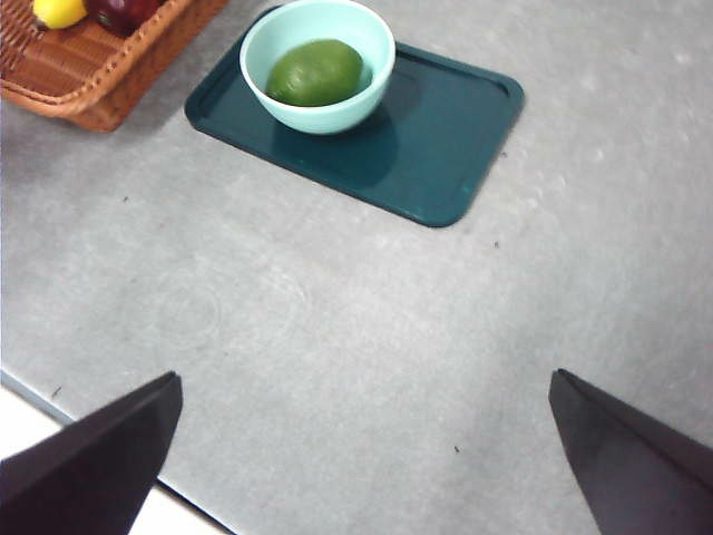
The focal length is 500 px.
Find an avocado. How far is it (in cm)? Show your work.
Pixel: (316, 71)
Endpoints: (270, 73), (361, 73)
Apparent size = 361 - 270 = 91 px
Actual size ~ 7.1 cm
Distance from the camera = focal length * actual size / apparent size = 500 * 7.1 / 91 = 39.0 cm
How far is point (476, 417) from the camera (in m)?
0.324
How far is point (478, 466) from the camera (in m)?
0.311
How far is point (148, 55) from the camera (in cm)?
43.5
